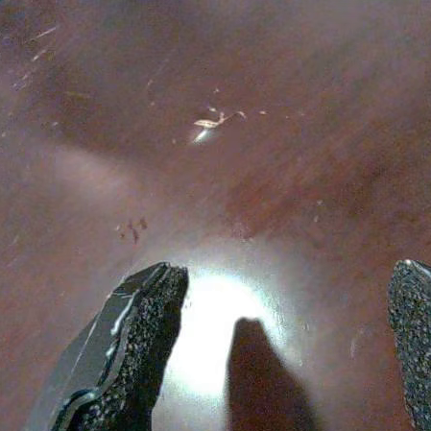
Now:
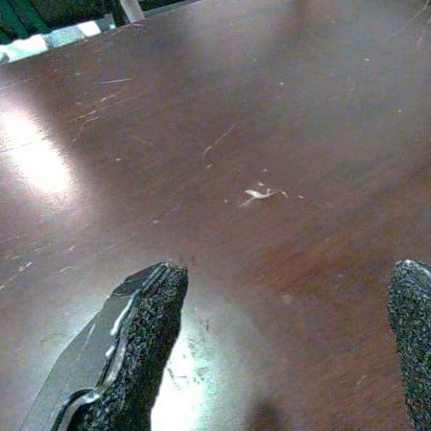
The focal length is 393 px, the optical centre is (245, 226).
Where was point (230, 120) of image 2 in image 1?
[172, 40]
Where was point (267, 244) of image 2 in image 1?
[226, 182]
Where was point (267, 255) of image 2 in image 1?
[227, 197]
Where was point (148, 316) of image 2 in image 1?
on the gripper
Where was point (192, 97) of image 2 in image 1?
[127, 25]
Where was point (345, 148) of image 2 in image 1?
[313, 32]
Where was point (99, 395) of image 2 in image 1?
on the gripper
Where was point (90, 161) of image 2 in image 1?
[27, 134]
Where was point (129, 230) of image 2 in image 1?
[72, 204]
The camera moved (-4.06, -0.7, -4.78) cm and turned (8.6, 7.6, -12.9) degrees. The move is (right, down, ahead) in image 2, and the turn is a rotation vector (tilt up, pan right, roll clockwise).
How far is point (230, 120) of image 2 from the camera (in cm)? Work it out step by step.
In image 1: (172, 40)
Lens distortion: small
With the camera's turn undone = (172, 40) rotated by (-8.6, -7.6, 12.9) degrees = (159, 87)
Shift in x = 159 - 230 = -71 px
Pixels from centre = 159 - 245 = -86 px
Depth = (focal length * move right - pixels from centre * move ahead) / shift = (393 * (-4.06) - (-86) * (-4.78)) / (-71) = (-1595.58 - 411.08) / (-71) = -2006.66 / (-71) = 28.3 cm
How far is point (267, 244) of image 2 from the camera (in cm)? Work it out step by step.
In image 1: (226, 182)
Lens distortion: small
With the camera's turn undone = (226, 182) rotated by (-8.6, -7.6, 12.9) degrees = (178, 232)
Shift in x = 178 - 267 = -89 px
Pixels from centre = 178 - 245 = -67 px
Depth = (focal length * move right - pixels from centre * move ahead) / shift = (393 * (-4.06) - (-67) * (-4.78)) / (-89) = (-1595.58 - 320.26) / (-89) = -1915.84 / (-89) = 21.5 cm
